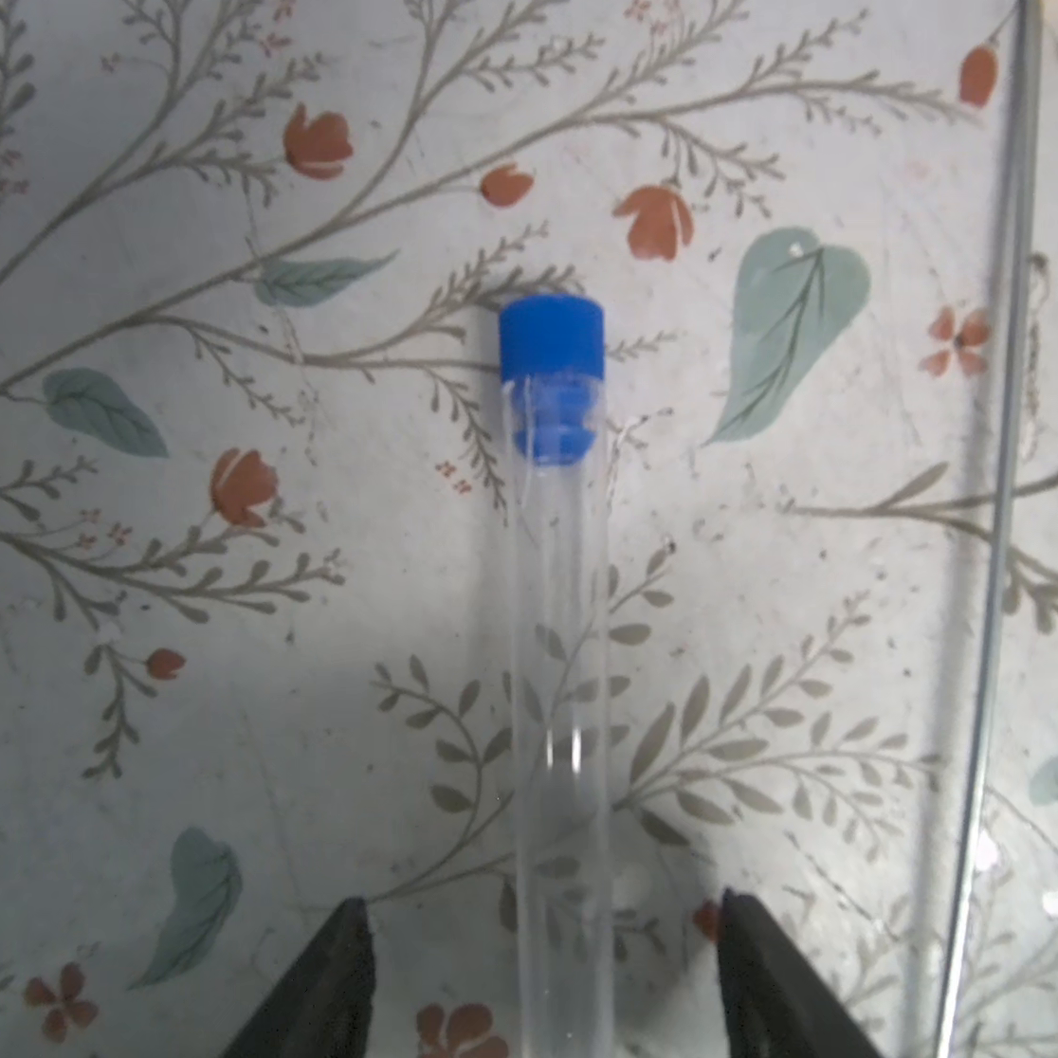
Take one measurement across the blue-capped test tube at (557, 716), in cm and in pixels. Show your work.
Actual span ~ 1.5 cm
Edge pixels: (512, 718), (606, 715)
Span in pixels = sqrt((606 - 512)**2 + (718 - 715)**2) = 94 px
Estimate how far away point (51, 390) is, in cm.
10.7
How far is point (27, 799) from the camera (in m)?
0.109
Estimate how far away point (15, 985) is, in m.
0.109
